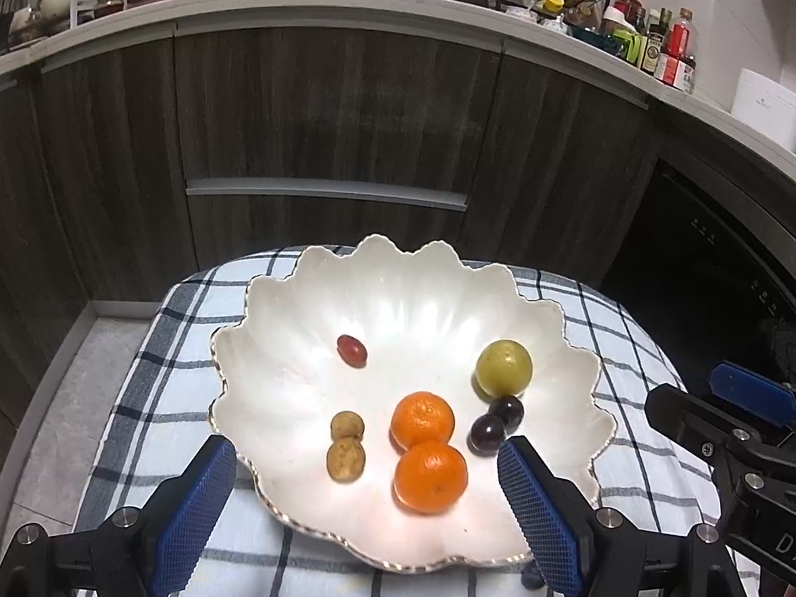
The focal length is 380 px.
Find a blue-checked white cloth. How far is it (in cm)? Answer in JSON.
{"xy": [172, 363], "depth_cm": 29.4}
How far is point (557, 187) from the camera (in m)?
0.691
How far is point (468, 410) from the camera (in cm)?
29.5
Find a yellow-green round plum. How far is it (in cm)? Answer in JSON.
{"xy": [504, 368], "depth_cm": 27.8}
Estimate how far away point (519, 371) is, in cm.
27.8
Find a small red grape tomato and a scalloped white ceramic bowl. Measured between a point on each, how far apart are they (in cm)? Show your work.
Small red grape tomato: pixel (351, 349), depth ~ 30.9 cm
Scalloped white ceramic bowl: pixel (552, 319), depth ~ 30.2 cm
Offset in the image plane ~ 17.5 cm
Depth offset = 30.9 - 30.2 = 0.7 cm
Straight-line distance = sqrt(offset in the image plane**2 + depth offset**2) = sqrt(17.5**2 + 0.7**2) = 17.5 cm
